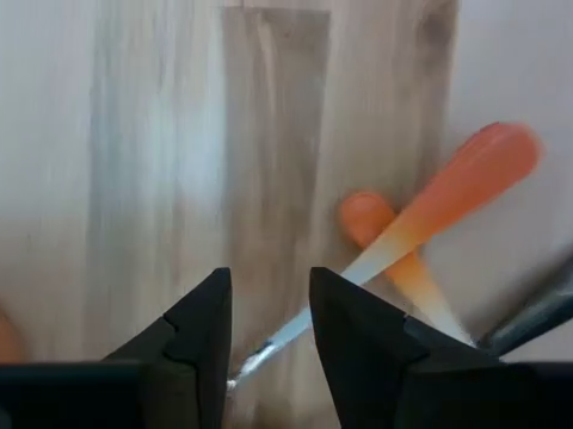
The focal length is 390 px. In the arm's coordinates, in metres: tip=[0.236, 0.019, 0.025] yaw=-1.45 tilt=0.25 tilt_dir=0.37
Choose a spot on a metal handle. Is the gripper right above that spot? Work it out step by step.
Metal handle: at (566, 297)
Spot straight below the gripper: (269, 258)
Offset right in the picture ≈ 0.104 m
Offset up in the picture ≈ -0.012 m
Picture right, in the arm's axes = (cos(yaw), sin(yaw)) = (cos(-1.45), sin(-1.45)) = (0.121, -0.993)
Picture up, in the arm's axes = (-sin(yaw), cos(yaw)) = (0.993, 0.121)
Move = offset right × picture right + offset up × picture up = 0.104 × (0.121, -0.993) + (-0.012) × (0.993, 0.121) = (0.001, -0.105) m
New position = tip + move = (0.236, 0.019) + (0.001, -0.105) = (0.237, -0.086) m
Distance to move = √(0.001² + (-0.105)²) = 0.105 m
Lined up (within 0.02 m)? 0.105 ≥ 0.02, so no
